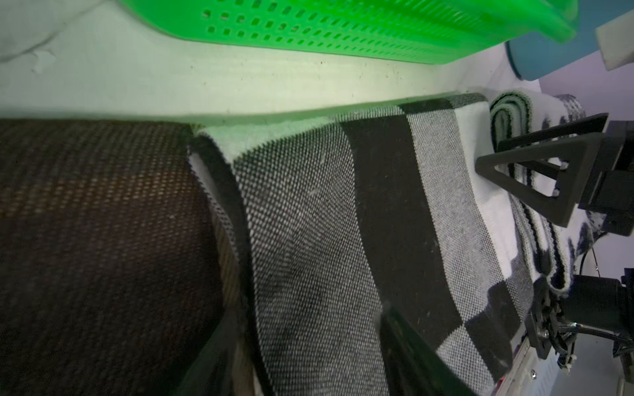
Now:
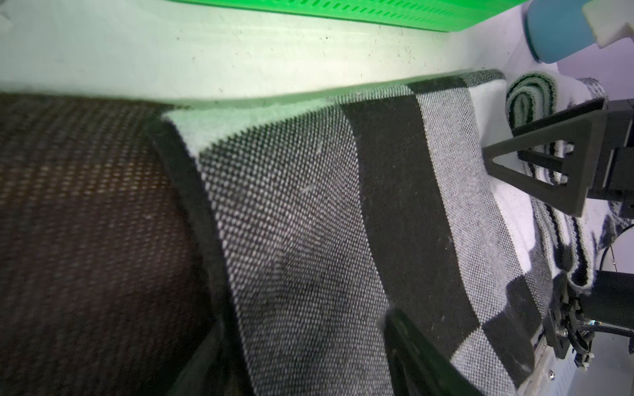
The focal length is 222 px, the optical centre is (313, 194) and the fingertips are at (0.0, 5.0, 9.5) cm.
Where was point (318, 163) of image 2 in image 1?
[322, 171]
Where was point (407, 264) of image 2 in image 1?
[396, 263]
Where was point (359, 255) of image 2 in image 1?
[353, 252]
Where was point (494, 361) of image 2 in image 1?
[475, 356]
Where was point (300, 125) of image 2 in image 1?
[307, 140]
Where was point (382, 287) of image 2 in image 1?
[373, 282]
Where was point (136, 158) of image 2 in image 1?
[162, 169]
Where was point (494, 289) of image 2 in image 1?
[476, 291]
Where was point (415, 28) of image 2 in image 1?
[403, 61]
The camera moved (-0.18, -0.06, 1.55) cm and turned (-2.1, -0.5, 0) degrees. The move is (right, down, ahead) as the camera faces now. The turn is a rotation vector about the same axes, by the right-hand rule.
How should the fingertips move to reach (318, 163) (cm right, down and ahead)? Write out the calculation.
Match in image 1: (322, 171)
Lens distortion: small
With the camera's turn undone = (322, 171) rotated by (2.1, 0.5, 0) degrees = (324, 163)
Disparity in x = 324 − 318 = 6 px, too small to triangulate
Depth ≈ 10.5 cm
Right of the camera = (x − centre x) × depth ÷ focal length = (318 − 313) × 10.5 ÷ 222 = 0.2 cm
Down from the camera = (y − centre y) × depth ÷ focal length = (163 − 194) × 10.5 ÷ 222 = -1.5 cm
Offset = (right, down, depth) − fingertips = (0.2, -1.5, 10.5) − (0.0, 5.0, 9.5) = (0.2, -6.5, 1.0) cm
If I closed now, would that point be between the fingertips? no
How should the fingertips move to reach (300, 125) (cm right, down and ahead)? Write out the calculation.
Match in image 1: (307, 140)
Lens distortion: small
With the camera's turn undone = (307, 140) rotated by (2.1, 0.5, 0) degrees = (309, 131)
Disparity in x = 309 − 300 = 9 px, too small to triangulate
Depth ≈ 10.3 cm
Right of the camera ≈ -0.6 cm
Down from the camera ≈ -3.0 cm
Offset = (right, down, depth) − fingertips = (-0.6, -3.0, 10.3) − (0.0, 5.0, 9.5) = (-0.6, -8.0, 0.8) cm
If I closed now, would that point be between the fingertips? no
